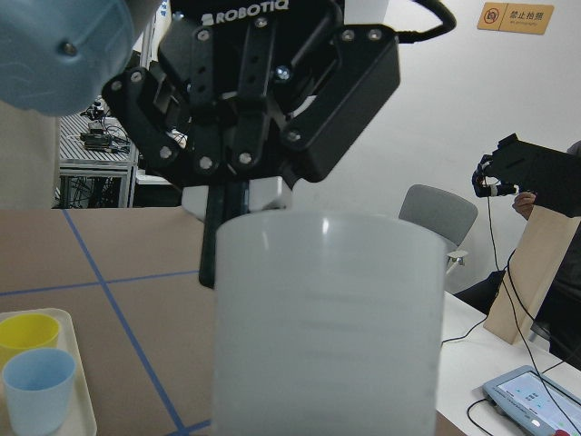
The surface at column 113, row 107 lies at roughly 19.1 cm from the camera.
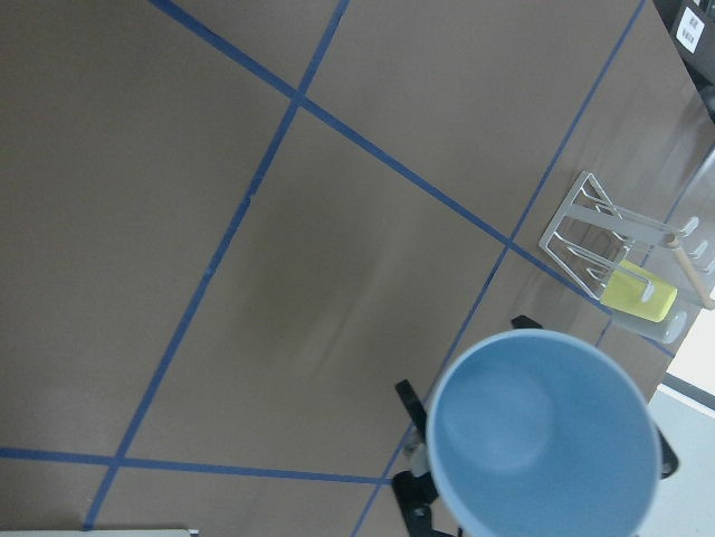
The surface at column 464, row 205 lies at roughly 64.0 cm from the camera.
